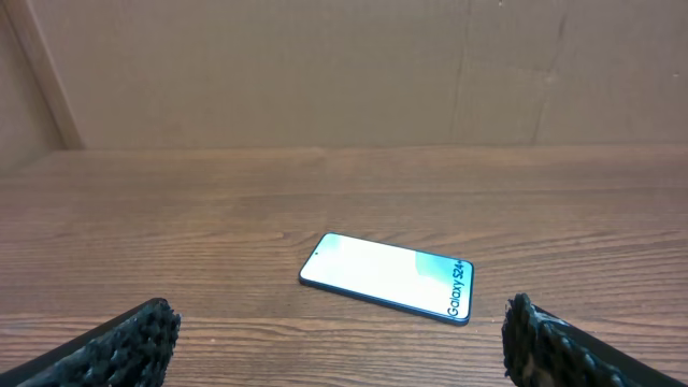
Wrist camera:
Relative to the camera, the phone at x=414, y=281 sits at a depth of 32 centimeters.
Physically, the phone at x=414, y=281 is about 15 centimeters in length.
